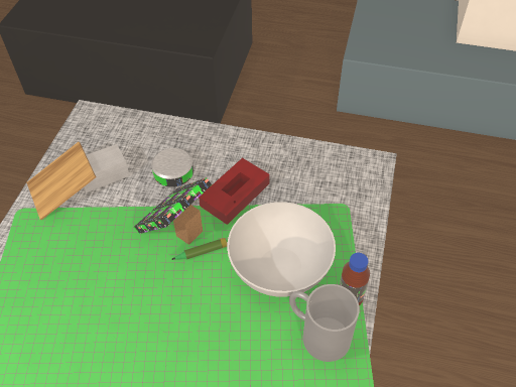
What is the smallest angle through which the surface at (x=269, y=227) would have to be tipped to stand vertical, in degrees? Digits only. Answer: 38
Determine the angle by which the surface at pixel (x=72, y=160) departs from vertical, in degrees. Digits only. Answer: 64
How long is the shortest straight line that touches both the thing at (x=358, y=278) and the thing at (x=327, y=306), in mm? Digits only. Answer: 30
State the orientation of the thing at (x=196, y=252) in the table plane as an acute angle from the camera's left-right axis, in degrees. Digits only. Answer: 21
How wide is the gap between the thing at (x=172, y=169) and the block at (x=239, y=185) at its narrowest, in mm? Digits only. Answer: 62
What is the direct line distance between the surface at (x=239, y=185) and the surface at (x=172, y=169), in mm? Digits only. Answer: 140
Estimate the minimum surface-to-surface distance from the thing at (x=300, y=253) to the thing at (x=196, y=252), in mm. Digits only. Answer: 34
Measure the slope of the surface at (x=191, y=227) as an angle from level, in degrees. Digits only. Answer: 90
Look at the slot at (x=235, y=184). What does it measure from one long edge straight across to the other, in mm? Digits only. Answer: 27
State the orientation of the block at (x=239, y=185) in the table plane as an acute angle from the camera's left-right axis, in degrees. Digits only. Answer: 51
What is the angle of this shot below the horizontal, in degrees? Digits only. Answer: 51
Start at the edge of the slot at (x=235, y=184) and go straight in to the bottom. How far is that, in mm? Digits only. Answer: 29
